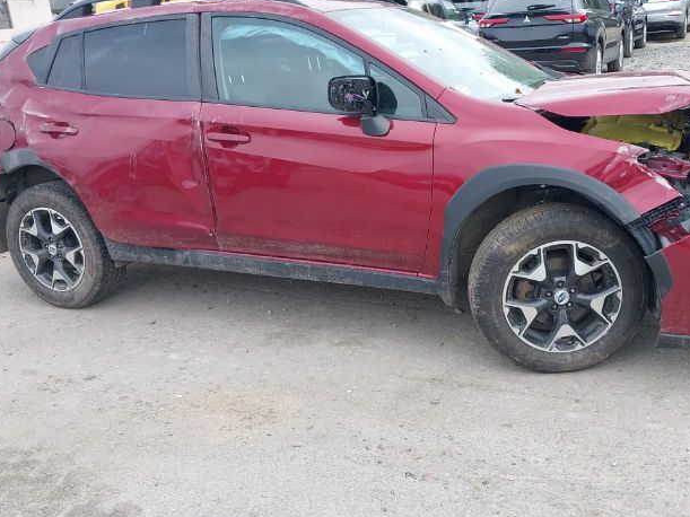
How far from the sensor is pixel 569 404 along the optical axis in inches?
141

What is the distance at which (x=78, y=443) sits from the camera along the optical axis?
12.1 ft

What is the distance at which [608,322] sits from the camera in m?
3.70

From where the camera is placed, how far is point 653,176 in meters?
3.45

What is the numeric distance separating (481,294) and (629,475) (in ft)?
3.66

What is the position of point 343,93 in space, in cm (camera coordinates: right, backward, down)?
(0, -386, -80)

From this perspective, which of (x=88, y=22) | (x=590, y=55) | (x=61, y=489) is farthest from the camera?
(x=590, y=55)

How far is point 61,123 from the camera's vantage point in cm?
495

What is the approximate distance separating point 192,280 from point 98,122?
1355mm

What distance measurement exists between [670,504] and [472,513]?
0.71 meters

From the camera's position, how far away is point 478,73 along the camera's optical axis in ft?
14.4

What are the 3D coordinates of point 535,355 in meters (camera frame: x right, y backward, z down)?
(0.91, -3.80, 0.46)

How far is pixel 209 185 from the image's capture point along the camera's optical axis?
4477mm

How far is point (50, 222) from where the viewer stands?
204 inches

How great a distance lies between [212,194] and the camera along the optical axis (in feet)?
14.7

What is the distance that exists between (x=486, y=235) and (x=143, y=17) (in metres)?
2.41

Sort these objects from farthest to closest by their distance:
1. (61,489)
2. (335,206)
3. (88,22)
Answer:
1. (88,22)
2. (335,206)
3. (61,489)

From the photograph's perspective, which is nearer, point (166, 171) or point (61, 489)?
point (61, 489)

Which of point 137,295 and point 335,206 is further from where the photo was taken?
point 137,295

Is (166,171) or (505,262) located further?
(166,171)

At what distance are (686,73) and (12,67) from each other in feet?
13.5

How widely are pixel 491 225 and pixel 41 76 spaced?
3024 millimetres

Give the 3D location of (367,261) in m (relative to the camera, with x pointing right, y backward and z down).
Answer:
(0.12, -4.18, 0.01)
